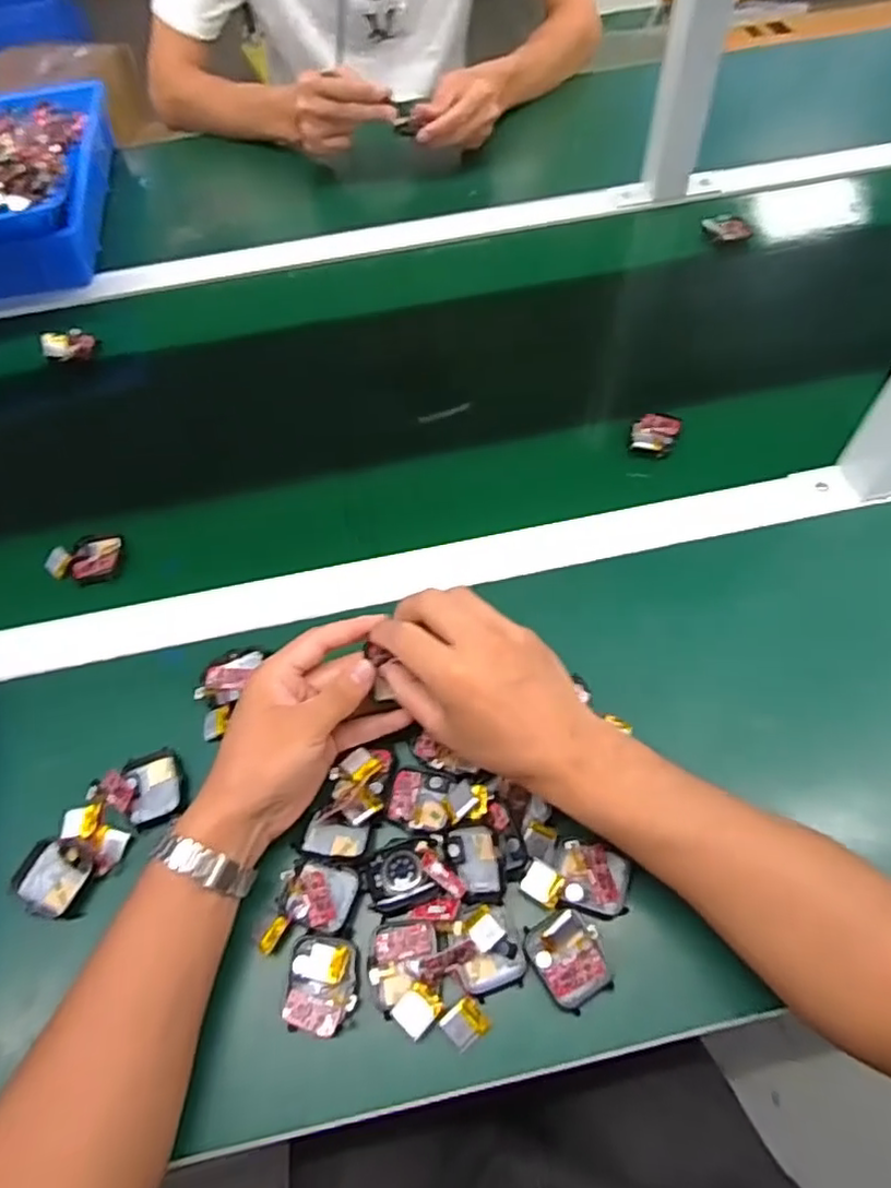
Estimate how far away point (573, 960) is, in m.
0.36
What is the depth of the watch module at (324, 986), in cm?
38.0
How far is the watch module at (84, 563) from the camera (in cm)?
54.2
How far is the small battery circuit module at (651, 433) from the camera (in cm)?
57.6
